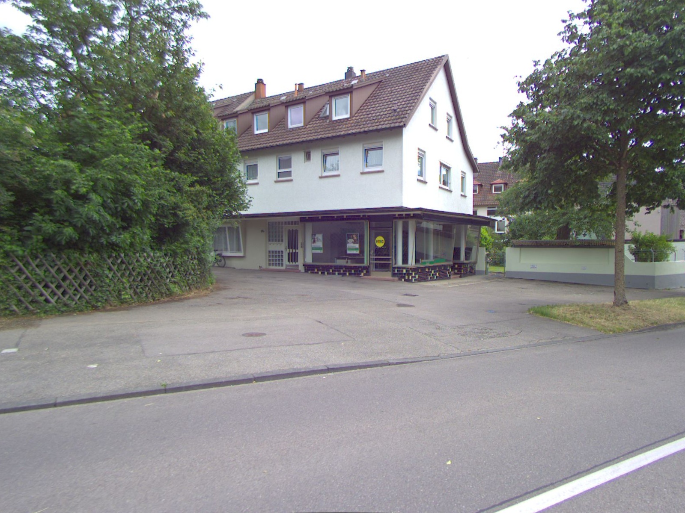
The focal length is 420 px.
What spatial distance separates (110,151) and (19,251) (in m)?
2.56

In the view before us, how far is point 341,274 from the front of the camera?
18464 millimetres

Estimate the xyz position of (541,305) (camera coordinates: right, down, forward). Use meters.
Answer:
(5.04, 1.18, 10.69)

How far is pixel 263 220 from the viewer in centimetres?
2161

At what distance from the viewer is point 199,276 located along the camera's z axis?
13002 millimetres

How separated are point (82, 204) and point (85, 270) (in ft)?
5.02

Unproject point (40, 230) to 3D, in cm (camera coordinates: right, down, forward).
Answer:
(-591, -49, 823)

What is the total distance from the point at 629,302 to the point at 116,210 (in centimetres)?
1300

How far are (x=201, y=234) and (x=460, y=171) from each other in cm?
1816

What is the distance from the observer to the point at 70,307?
8592mm

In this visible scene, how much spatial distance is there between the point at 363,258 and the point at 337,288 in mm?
5108

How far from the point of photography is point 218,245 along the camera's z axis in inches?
944

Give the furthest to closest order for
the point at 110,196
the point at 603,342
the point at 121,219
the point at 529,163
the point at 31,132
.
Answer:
the point at 529,163 → the point at 121,219 → the point at 110,196 → the point at 31,132 → the point at 603,342

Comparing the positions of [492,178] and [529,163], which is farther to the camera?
[492,178]

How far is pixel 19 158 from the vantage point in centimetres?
862

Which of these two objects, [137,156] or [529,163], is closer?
[137,156]

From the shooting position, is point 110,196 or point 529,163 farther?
point 529,163

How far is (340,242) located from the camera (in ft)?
74.6

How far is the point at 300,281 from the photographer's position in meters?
15.8

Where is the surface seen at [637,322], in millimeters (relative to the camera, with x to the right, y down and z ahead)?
(6856, 1476, 9791)

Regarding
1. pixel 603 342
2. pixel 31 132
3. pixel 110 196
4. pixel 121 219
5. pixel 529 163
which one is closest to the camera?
pixel 603 342

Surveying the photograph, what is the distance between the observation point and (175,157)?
1254cm

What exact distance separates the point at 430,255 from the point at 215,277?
1056 centimetres
